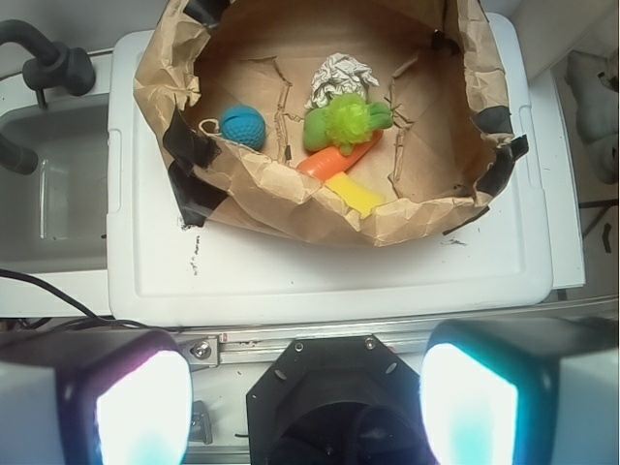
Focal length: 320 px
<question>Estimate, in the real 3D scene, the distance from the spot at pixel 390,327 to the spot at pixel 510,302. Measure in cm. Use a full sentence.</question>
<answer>The segment joining the spot at pixel 390,327 and the spot at pixel 510,302 has a length of 12.0 centimetres.</answer>
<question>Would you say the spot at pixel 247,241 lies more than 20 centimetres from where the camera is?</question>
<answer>yes</answer>
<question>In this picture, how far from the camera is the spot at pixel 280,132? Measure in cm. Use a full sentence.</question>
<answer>The spot at pixel 280,132 sits 29.9 centimetres from the camera.</answer>
